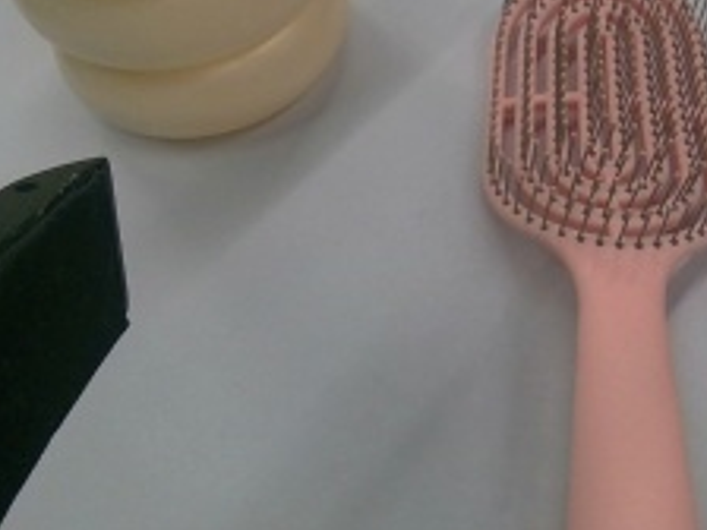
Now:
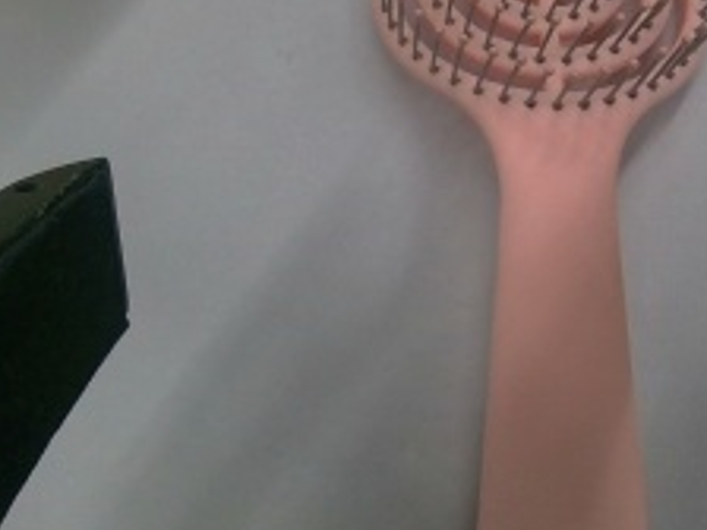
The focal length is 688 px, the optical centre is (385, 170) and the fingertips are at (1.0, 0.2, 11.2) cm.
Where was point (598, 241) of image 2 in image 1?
[653, 338]
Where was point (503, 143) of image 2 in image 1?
[579, 269]
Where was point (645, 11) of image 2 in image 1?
[680, 187]
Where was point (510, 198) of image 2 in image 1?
[584, 307]
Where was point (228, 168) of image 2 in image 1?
[367, 289]
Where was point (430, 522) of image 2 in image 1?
out of view
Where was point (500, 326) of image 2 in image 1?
[578, 403]
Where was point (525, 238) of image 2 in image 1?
[596, 335]
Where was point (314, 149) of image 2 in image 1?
[434, 280]
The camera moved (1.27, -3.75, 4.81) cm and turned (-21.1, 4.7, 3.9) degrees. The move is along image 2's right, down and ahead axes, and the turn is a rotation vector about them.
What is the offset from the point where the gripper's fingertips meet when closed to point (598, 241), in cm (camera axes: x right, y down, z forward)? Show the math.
Same point in image 1: (653, 338)
Lens distortion: small
With the camera's turn undone = (653, 338) rotated by (21.1, -4.7, -3.9) degrees = (588, 64)
Parallax in y = 64 - 241 = -177 px
Pixels from centre = 64 - 170 = -106 px
Depth = (focal length × move down - pixels from centre × move ahead) / parallax = (688 × (-3.75) - (-106) × 4.81) / (-177) = (-2580 - (-509.86)) / (-177) = -2070.14 / (-177) = 11.7 cm
Right of the camera = (x - centre x) × depth / focal length = (598 - 385) × 11.7 / 688 = 3.6 cm
Down from the camera = (y - centre y) × depth / focal length = (241 - 170) × 11.7 / 688 = 1.2 cm
From the fingertips = (right, down, depth) - fingertips = (3.6, 1.2, 11.7) - (1.0, 0.2, 11.2) = (2.6, 1.0, 0.5) cm
Between the fingers? maybe
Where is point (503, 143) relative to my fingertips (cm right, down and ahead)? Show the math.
Same point in image 1: (579, 269)
Lens distortion: small
With the camera's turn undone = (579, 269) rotated by (21.1, -4.7, -3.9) degrees = (519, 1)
Parallax in y = 1 - 143 = -142 px
Pixels from centre = 1 - 170 = -169 px
Depth = (focal length × move down - pixels from centre × move ahead) / parallax = (688 × (-3.75) - (-169) × 4.81) / (-142) = (-2580 - (-812.89)) / (-142) = -1767.11 / (-142) = 12.4 cm
Right of the camera = (x - centre x) × depth / focal length = (503 - 385) × 12.4 / 688 = 2.1 cm
Down from the camera = (y - centre y) × depth / focal length = (143 - 170) × 12.4 / 688 = -0.5 cm
From the fingertips = (right, down, depth) - fingertips = (2.1, -0.5, 12.4) - (1.0, 0.2, 11.2) = (1.1, -0.7, 1.2) cm
Between the fingers? maybe
